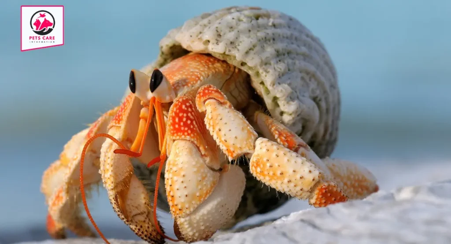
How far from the camera would you say the white spiral shell is (cm)? Just the number. -> 11.3
